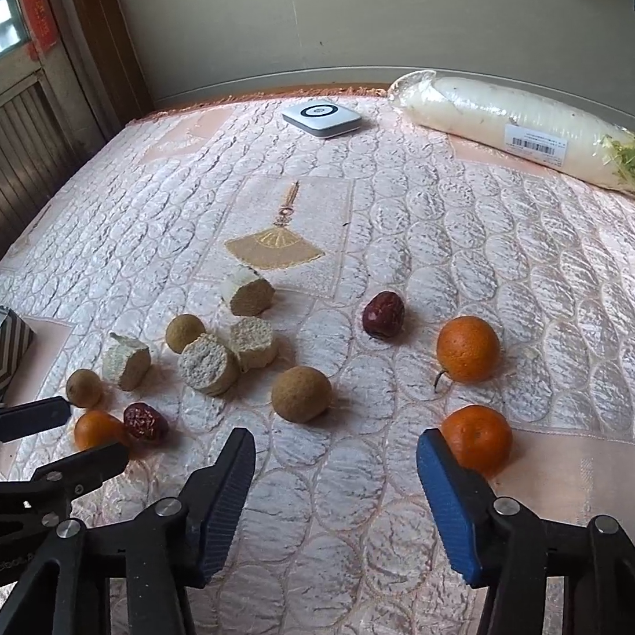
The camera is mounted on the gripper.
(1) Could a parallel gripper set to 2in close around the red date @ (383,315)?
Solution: yes
